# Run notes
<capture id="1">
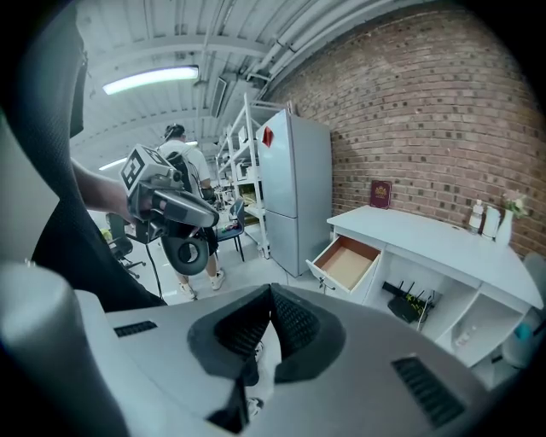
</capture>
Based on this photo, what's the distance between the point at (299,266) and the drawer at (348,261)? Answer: I get 58.5 cm.
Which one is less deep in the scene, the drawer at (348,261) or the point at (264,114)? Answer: the drawer at (348,261)
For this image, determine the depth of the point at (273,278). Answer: That's 132.2 cm.
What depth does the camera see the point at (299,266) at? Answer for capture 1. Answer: 123.0 cm.
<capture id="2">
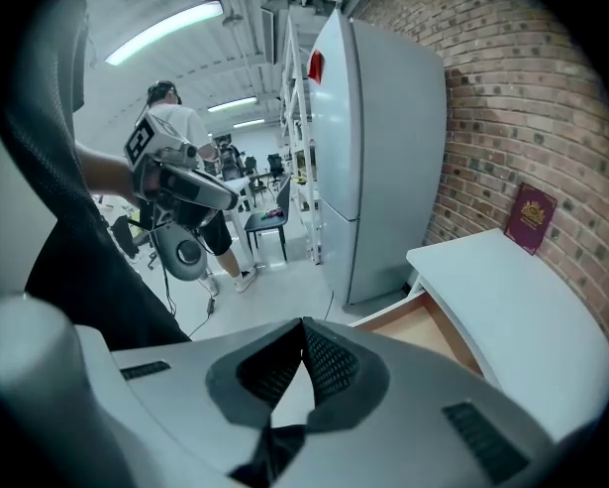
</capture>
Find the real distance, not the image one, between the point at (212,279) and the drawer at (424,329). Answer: roughly 143.7 cm
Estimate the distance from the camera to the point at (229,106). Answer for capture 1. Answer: Approximately 198.7 cm.
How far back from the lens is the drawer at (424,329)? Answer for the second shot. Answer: It's 35.1 cm away.
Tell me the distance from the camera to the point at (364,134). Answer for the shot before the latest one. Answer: About 82.8 cm from the camera.
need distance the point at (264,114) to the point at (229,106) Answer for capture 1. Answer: About 141.2 cm, straight-line.
